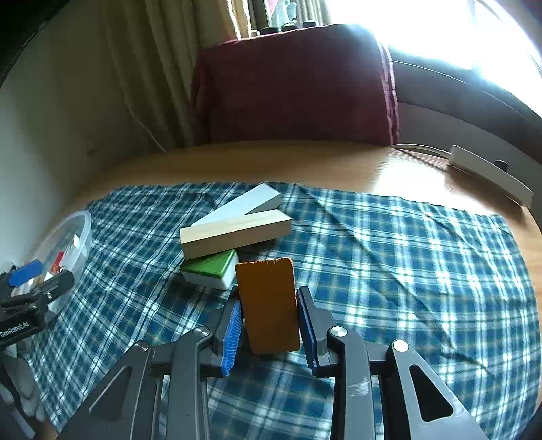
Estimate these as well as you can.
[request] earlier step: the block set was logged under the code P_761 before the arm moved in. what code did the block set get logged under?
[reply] it was logged under P_761.
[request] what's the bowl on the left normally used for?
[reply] holding food or small items
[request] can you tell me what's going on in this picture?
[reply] a black gripper is at an orange block on a table with a blue checked cloth, with a few other blocks just behind it and a bowl off to the left.
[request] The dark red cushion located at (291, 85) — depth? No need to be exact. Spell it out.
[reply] twelve inches
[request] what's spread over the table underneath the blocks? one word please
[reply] tablecloth
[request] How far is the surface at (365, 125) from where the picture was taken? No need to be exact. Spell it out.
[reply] twelve inches
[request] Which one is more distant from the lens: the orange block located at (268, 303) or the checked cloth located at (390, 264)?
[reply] the checked cloth
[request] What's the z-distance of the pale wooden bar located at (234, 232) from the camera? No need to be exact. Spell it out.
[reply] six inches
